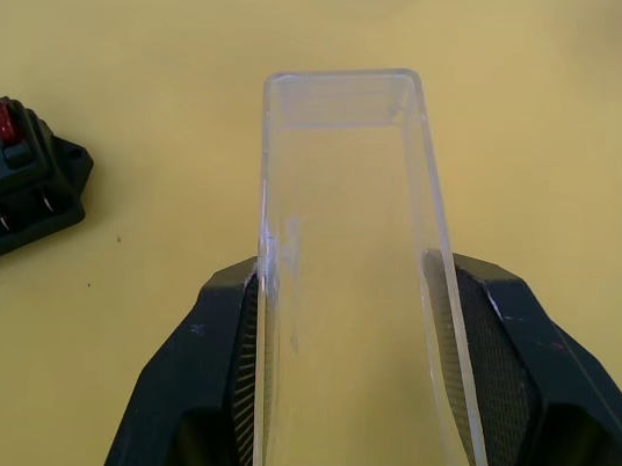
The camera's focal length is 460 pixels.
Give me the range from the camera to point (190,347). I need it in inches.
2.5 inches
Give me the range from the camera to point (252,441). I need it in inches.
2.7 inches
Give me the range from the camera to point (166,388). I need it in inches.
2.3 inches
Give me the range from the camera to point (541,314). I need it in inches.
2.7 inches
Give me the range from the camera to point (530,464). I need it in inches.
2.4 inches
